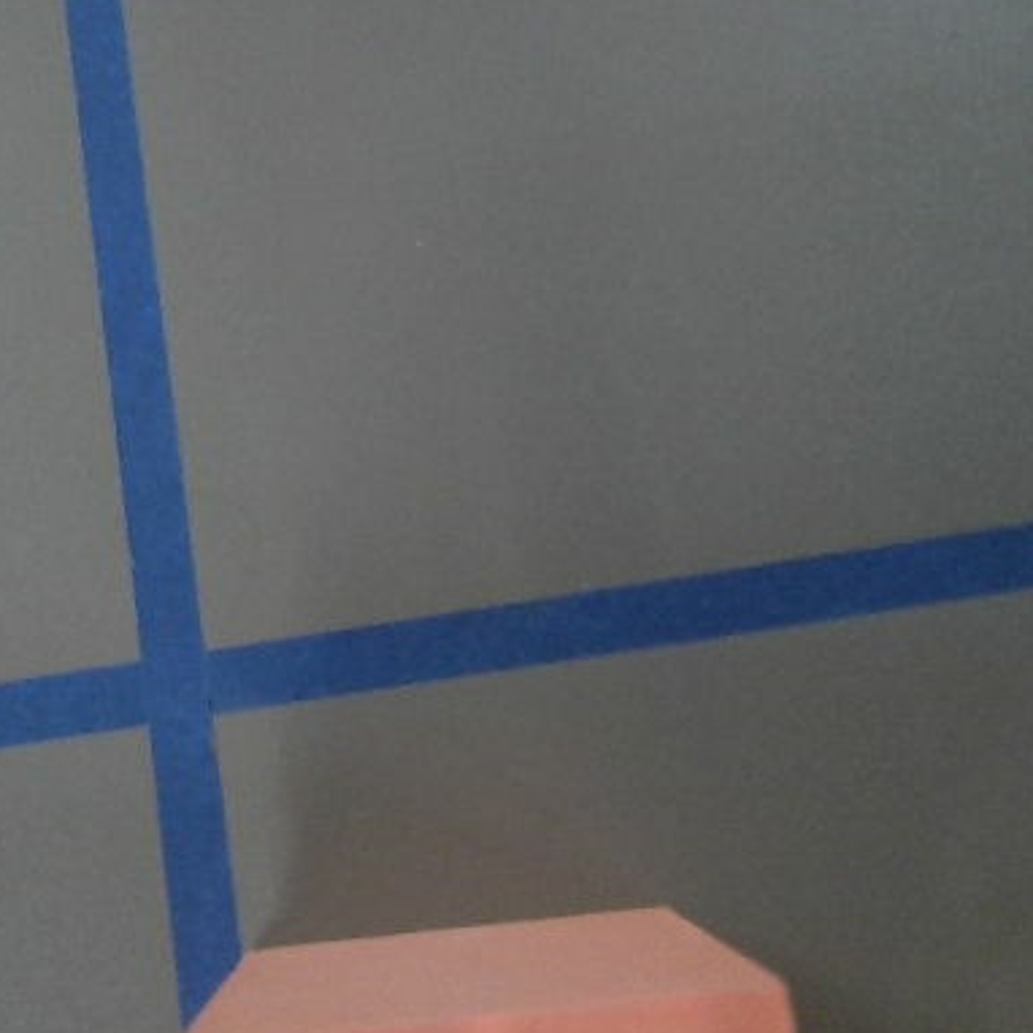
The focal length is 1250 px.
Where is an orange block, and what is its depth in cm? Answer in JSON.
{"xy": [596, 1001], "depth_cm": 13.0}
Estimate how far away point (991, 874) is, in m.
0.186
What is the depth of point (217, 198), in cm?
21.3
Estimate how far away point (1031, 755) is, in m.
0.189
